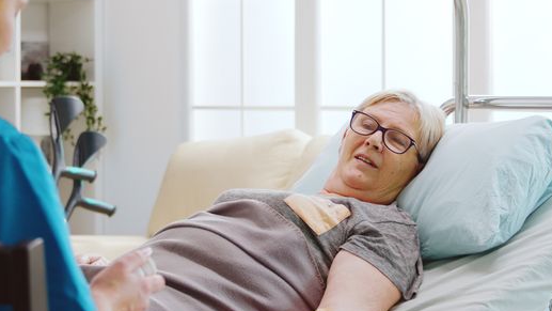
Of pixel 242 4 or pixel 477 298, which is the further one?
pixel 242 4

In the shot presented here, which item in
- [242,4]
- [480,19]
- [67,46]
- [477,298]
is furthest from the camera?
[67,46]

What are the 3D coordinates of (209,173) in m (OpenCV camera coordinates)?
(-0.23, 0.06, 3.45)

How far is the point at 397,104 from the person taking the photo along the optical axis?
221cm

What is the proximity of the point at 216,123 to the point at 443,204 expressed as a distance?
2.29 metres

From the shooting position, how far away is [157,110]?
4414mm

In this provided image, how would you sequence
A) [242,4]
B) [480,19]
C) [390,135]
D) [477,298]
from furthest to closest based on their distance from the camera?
[242,4] > [480,19] > [390,135] > [477,298]

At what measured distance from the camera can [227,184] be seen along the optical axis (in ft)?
11.1

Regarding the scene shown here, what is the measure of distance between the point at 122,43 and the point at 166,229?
105 inches

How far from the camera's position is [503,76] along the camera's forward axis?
3052mm

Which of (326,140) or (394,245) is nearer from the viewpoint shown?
(394,245)

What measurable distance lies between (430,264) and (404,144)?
0.28 m

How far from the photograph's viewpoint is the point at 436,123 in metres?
2.24

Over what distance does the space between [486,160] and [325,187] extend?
381 millimetres

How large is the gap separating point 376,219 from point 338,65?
1693 mm

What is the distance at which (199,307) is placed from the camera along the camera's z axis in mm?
1779

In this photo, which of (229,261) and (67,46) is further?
(67,46)

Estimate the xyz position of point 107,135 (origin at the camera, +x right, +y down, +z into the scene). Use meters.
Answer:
(-0.79, -0.09, 4.68)

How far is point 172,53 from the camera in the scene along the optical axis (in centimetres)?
434

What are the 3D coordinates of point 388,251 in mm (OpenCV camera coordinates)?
(213, 183, 1904)

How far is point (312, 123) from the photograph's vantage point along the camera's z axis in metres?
3.72

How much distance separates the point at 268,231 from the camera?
1.97m

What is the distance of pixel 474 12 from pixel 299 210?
4.34ft
